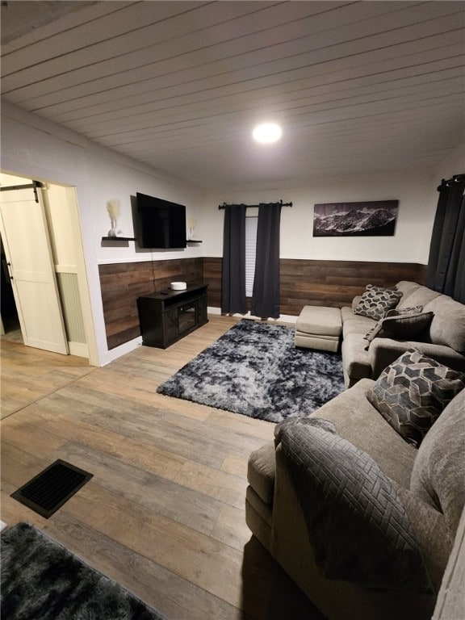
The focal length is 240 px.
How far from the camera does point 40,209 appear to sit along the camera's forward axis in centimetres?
277

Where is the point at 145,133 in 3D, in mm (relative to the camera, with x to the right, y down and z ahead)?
(-841, -1709, 2363)

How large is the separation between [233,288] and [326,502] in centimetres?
423

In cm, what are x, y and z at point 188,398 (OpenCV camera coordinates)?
(-41, 82, 227)

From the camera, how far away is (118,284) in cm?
307

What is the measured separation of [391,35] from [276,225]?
3102 mm

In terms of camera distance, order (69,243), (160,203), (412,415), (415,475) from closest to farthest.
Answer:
1. (415,475)
2. (412,415)
3. (69,243)
4. (160,203)

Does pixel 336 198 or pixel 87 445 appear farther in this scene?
pixel 336 198

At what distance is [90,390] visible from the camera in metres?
2.40

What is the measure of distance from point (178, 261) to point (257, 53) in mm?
3134

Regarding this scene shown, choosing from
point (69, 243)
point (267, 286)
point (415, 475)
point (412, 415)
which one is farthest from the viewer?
point (267, 286)

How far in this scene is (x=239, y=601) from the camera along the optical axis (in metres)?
1.00

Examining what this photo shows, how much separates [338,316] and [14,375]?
13.2ft

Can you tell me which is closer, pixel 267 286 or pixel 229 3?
pixel 229 3

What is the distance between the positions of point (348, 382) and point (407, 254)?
2740mm

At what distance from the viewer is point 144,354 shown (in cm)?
321

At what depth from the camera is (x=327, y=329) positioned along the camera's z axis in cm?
316

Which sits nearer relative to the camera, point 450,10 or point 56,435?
point 450,10

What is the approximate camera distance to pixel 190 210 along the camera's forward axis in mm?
4469

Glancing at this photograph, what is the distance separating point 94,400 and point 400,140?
3926 mm

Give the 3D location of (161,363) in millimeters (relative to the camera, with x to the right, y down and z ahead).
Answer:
(-871, 655, 2975)

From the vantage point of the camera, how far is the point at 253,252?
15.3 ft

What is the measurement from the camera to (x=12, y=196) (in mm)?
2854
